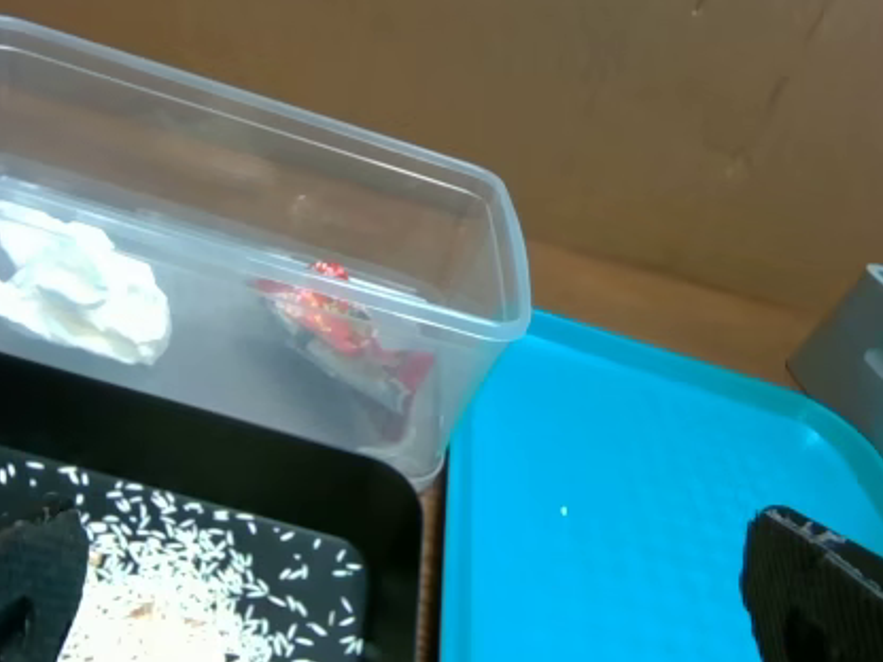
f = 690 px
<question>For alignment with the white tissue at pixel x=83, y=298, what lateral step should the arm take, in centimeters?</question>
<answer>13.4 centimeters left, approximately.</answer>
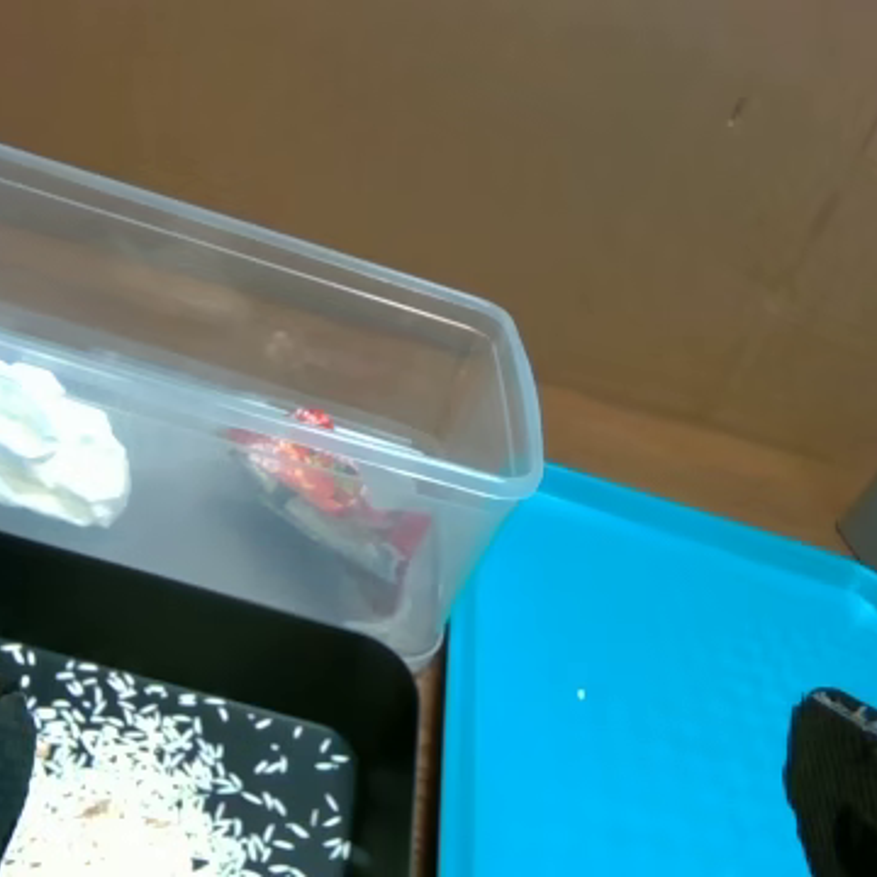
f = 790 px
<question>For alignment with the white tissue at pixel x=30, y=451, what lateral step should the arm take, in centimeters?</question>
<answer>13.4 centimeters left, approximately.</answer>
